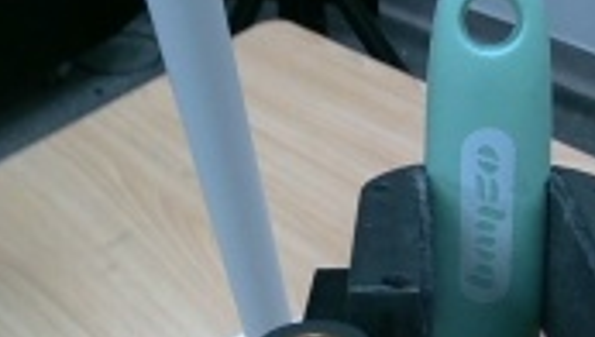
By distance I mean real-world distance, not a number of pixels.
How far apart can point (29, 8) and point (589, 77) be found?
1.19 m

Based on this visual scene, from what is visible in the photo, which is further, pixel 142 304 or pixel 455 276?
pixel 142 304

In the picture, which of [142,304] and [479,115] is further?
[142,304]

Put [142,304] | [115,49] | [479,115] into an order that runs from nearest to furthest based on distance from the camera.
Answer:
[479,115], [142,304], [115,49]

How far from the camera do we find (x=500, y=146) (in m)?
0.09

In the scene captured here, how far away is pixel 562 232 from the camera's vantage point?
0.291 ft

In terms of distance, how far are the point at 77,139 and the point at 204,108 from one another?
1.444ft

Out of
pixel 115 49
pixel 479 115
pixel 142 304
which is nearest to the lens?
pixel 479 115

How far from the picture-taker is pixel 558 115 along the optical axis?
1.58m

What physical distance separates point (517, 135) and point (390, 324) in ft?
0.10

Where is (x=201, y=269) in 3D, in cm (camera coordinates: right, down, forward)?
(-6.1, 6.7, 51.1)

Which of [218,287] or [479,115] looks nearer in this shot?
[479,115]

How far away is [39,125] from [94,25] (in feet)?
0.81

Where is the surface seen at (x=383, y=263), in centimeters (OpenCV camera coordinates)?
(0.9, 1.0, 7.9)

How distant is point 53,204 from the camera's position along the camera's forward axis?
58.4 centimetres

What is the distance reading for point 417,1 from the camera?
187.2 centimetres

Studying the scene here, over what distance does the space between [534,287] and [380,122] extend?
0.51 meters

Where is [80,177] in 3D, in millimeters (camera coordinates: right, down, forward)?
(-160, 7, 603)

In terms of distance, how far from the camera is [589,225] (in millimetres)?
82

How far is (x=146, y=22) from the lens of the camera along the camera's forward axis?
2.00 meters

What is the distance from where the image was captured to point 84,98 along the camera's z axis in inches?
70.16

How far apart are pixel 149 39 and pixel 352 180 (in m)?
1.49

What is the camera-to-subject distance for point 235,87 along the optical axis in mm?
228
